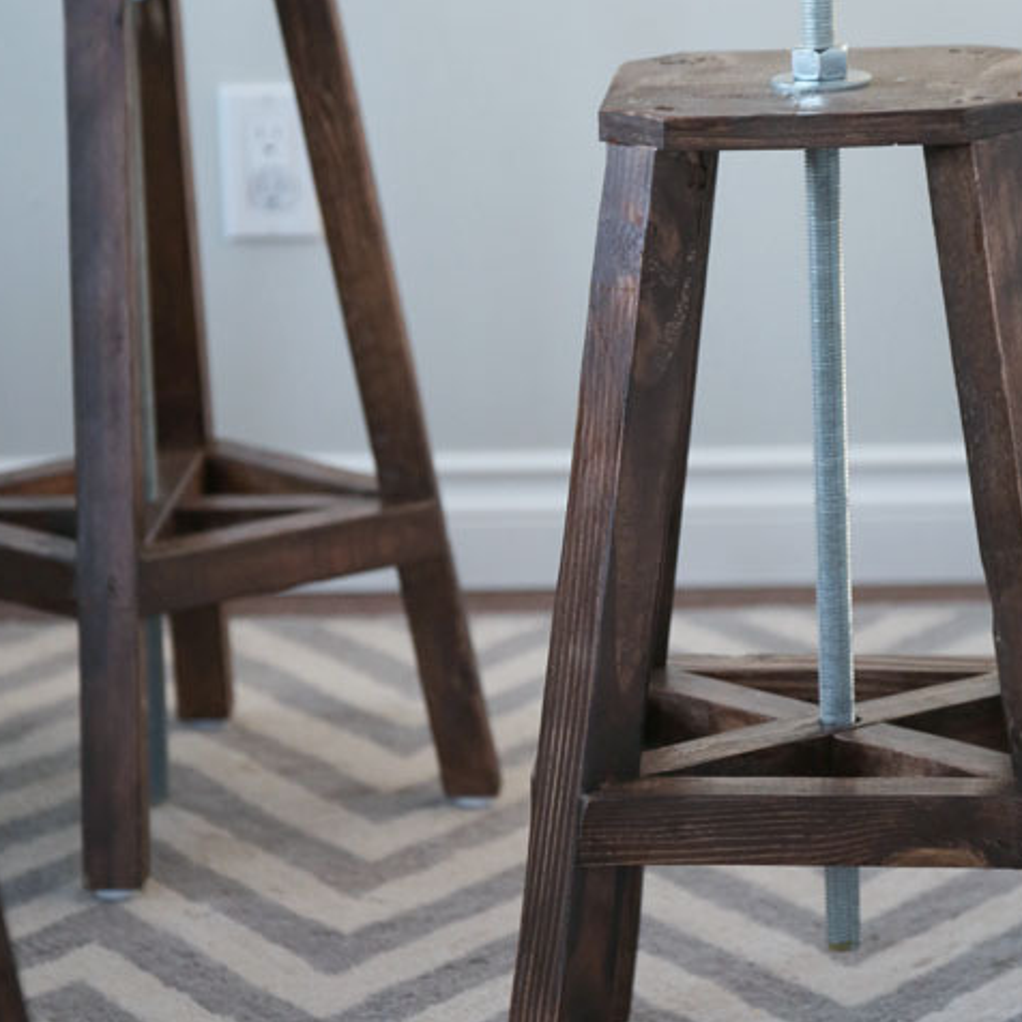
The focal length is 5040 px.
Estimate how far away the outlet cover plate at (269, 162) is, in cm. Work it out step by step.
Edge pixels: (264, 83), (273, 242)
Actual span ≈ 11.7 cm
Span in the image = sqrt((273 - 264)^2 + (242 - 83)^2) = 159 px
Distance from the camera = focal length * actual span / span in the image = 5040 * 11.7 / 159 = 370.9 cm
